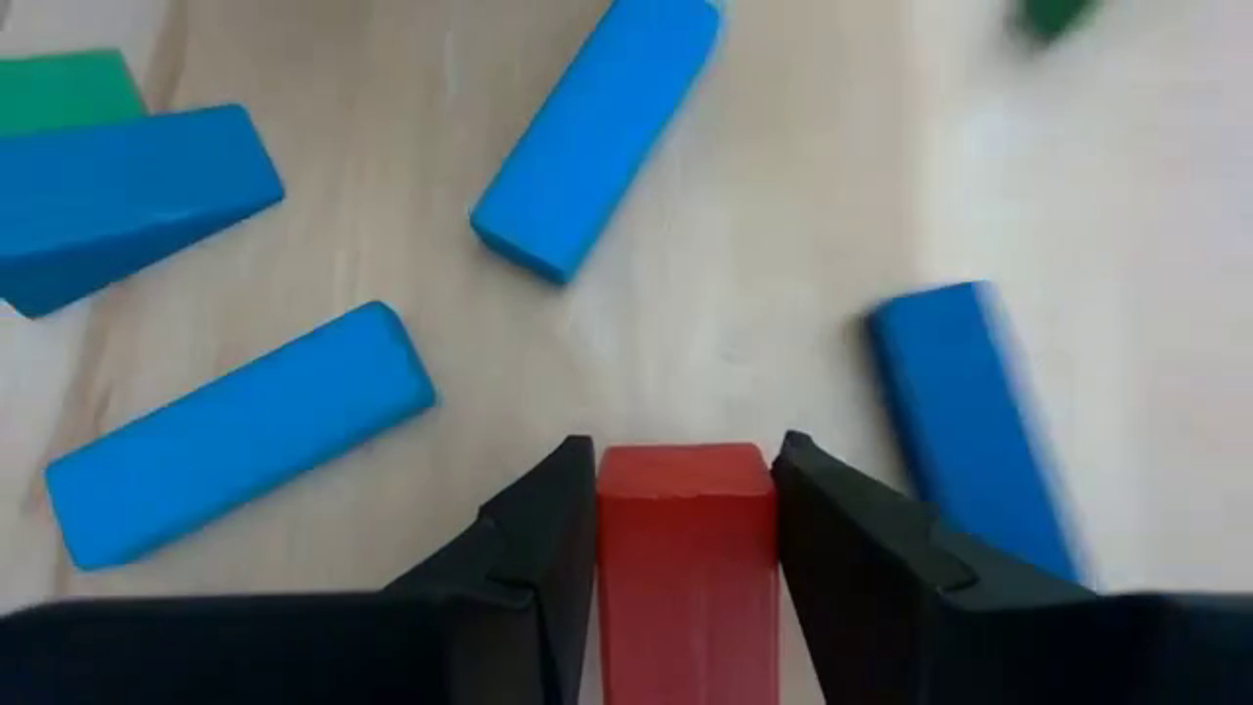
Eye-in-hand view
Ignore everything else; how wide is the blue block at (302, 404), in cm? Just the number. 2.5
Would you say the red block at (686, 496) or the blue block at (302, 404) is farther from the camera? blue block
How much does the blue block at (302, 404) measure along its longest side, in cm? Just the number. 7.7
